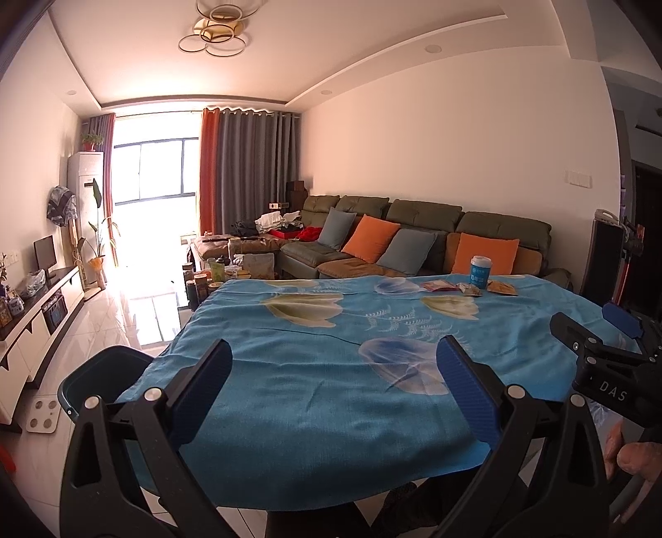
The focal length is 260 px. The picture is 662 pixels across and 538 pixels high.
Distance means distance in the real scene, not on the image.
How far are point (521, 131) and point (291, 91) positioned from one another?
3034mm

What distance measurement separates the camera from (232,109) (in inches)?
126.14

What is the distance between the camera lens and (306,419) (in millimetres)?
217

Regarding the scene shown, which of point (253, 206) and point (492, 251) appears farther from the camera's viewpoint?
point (253, 206)

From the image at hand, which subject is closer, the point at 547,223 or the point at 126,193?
the point at 547,223

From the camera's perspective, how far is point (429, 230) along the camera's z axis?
1.905 metres

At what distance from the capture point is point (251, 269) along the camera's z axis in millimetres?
1264

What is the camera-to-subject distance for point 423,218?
6.514ft

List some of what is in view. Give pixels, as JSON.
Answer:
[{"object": "dark teal bin", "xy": [103, 377]}]

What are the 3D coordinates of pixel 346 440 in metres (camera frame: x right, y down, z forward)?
(0.012, 0.156, 0.193)

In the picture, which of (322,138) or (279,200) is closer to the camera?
(322,138)

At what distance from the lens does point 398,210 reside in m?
2.228

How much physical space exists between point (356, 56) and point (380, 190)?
1.587 metres

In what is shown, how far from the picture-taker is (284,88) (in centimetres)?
286.5

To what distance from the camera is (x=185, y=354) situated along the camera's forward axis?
0.968 feet

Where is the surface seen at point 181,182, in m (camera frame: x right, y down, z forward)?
(-2.404, -1.352, 3.340)

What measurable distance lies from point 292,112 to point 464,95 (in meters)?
3.035

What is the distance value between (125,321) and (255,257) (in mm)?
1608
